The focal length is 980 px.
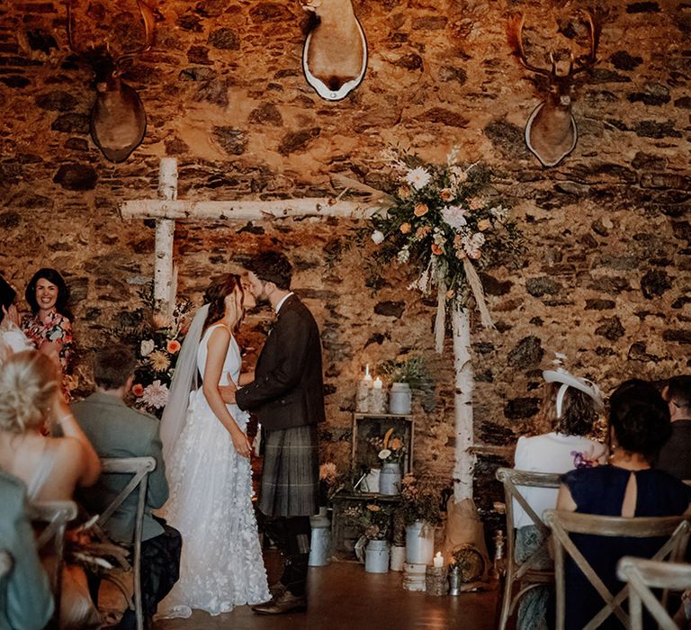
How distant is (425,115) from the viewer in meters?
7.27

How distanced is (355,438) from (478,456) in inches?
36.1

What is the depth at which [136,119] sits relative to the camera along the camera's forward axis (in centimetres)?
740

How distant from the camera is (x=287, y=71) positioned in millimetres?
7371

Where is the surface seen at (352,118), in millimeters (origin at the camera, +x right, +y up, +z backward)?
(51, 1474, -7332)

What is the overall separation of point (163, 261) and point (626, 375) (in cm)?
340

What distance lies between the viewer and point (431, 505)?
5.99m

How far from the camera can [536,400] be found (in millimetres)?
7094

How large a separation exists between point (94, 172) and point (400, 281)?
2.48 meters

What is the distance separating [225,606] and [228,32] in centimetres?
438

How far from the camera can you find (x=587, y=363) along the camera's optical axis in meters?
7.08

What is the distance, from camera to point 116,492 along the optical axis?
400cm

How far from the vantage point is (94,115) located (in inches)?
292

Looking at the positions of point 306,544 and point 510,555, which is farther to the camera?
point 306,544

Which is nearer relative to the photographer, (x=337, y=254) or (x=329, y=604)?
(x=329, y=604)

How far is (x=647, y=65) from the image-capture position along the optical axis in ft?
23.6

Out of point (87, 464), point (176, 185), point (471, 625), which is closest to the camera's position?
point (87, 464)

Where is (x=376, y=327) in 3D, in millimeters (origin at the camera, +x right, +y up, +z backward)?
(230, -90, -7234)

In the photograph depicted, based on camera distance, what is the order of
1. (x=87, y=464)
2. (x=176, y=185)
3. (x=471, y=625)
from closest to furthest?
1. (x=87, y=464)
2. (x=471, y=625)
3. (x=176, y=185)

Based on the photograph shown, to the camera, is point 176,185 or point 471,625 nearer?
point 471,625

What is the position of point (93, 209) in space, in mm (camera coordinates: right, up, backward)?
(-1921, 805, -7441)

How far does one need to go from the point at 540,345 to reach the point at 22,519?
5.03m

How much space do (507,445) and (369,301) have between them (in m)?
1.45
